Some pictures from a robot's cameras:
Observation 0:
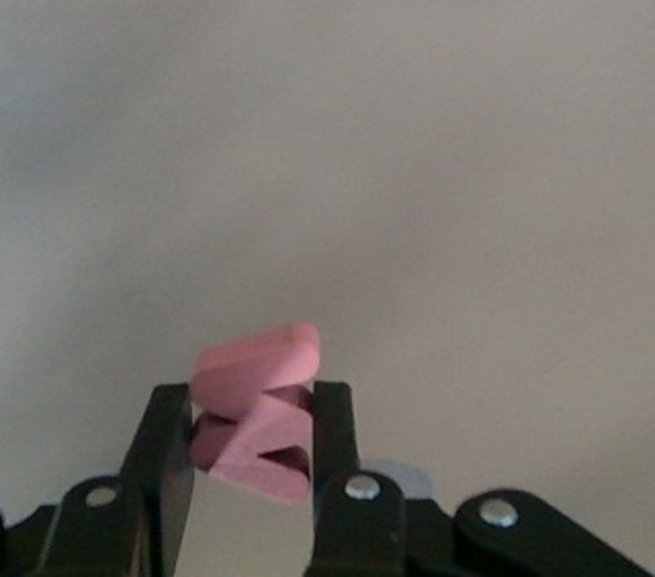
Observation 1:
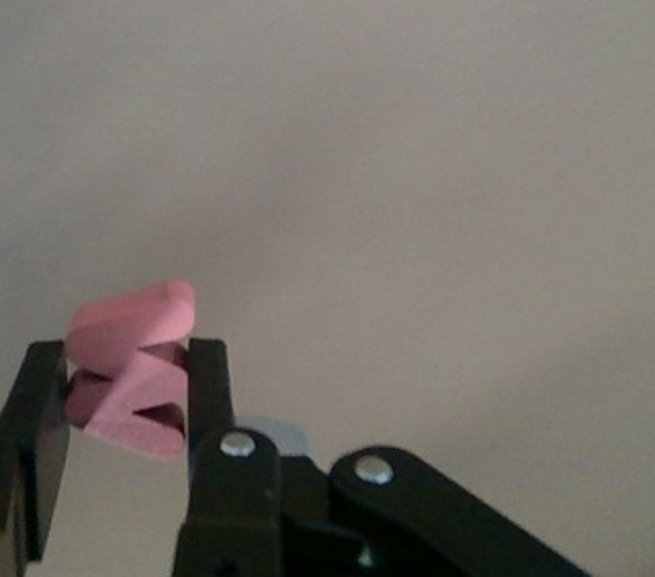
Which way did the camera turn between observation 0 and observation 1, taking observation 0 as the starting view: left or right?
right
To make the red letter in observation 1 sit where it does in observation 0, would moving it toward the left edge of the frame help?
no
